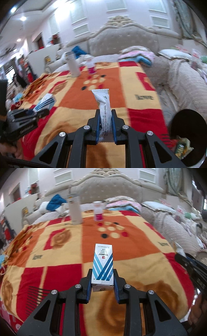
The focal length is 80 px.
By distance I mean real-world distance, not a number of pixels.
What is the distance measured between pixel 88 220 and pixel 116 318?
447 millimetres

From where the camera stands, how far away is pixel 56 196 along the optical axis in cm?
119.7

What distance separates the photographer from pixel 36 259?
0.234 m

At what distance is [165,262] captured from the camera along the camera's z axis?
0.607 ft

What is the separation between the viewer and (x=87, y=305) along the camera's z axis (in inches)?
5.36

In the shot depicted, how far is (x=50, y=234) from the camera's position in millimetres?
344

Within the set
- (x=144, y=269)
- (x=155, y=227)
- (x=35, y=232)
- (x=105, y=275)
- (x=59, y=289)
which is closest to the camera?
(x=105, y=275)

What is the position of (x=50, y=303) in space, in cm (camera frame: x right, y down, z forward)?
(-5.0, 4.9, 5.3)

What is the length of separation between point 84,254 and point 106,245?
0.126 metres

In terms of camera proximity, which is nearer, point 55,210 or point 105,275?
point 105,275

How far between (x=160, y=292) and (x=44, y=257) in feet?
1.236

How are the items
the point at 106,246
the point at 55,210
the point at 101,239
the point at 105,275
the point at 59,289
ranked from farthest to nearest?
1. the point at 55,210
2. the point at 101,239
3. the point at 59,289
4. the point at 106,246
5. the point at 105,275

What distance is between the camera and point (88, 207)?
3.537ft

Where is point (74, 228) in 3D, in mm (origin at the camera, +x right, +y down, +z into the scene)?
(-139, -122, 367)

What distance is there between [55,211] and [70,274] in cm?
153.4

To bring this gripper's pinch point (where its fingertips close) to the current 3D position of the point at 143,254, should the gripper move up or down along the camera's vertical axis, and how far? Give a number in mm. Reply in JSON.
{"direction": "up", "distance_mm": 28}

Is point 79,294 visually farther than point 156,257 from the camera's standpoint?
No

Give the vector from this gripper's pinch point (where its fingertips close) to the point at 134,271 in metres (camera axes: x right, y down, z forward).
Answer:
(0.083, 0.013, 0.057)

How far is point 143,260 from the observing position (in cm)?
20.5

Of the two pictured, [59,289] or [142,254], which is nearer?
[59,289]

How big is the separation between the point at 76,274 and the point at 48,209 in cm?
180.4

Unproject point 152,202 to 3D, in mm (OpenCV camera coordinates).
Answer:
(1040, -1031, 1145)

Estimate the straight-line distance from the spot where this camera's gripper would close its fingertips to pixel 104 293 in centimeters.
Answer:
5.8

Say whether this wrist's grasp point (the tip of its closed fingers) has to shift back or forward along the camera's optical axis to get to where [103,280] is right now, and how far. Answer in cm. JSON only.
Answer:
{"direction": "back", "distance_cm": 3.8}

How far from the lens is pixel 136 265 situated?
7.85 inches

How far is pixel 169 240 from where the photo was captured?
2.395 feet

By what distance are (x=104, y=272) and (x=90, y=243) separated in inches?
7.56
